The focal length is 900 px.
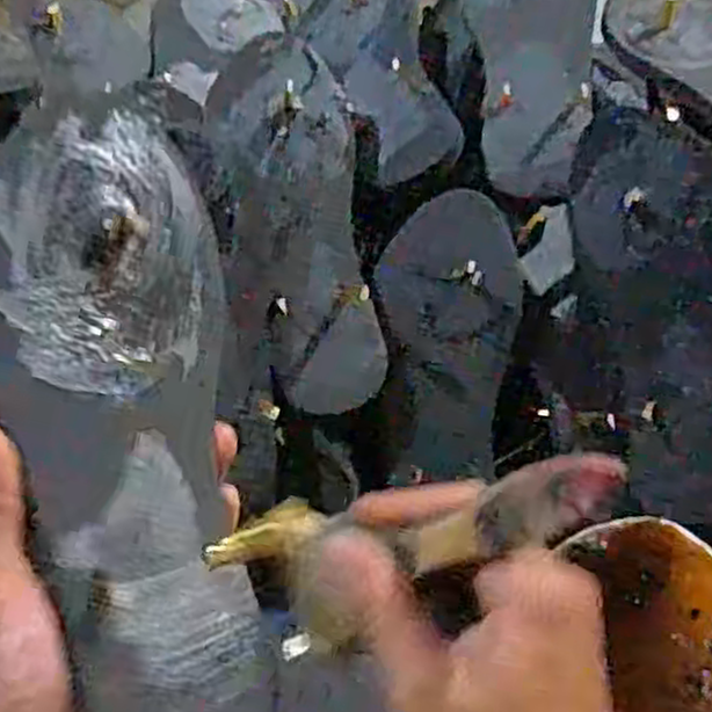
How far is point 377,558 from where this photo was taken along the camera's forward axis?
0.323 m

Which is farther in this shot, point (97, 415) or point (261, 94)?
point (261, 94)

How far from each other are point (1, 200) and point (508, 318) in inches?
13.05

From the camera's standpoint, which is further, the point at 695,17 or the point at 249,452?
the point at 695,17

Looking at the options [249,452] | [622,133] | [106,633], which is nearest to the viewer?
[106,633]

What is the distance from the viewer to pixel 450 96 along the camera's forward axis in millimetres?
599

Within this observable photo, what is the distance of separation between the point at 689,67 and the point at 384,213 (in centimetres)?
21.8

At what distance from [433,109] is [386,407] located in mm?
200

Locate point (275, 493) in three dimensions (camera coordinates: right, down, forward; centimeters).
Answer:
(-4.6, 7.9, 51.2)

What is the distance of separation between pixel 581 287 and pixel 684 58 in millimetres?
164

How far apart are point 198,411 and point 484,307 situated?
267 mm

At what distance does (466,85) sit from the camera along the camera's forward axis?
60.5 cm

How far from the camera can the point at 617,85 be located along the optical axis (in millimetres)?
579

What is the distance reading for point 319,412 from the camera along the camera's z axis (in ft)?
1.741

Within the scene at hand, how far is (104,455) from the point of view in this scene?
1.028 feet

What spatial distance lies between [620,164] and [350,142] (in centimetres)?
16.8

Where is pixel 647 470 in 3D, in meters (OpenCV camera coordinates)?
(0.177, 0.070, 0.543)

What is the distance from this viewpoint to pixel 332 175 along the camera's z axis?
55.4cm

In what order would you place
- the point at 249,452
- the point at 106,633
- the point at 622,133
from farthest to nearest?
the point at 622,133 → the point at 249,452 → the point at 106,633

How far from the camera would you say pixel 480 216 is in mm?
574

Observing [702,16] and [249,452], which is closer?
[249,452]

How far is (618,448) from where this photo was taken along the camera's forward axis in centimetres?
54.7

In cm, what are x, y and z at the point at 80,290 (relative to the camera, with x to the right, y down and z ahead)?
(-10.0, -2.3, 32.7)
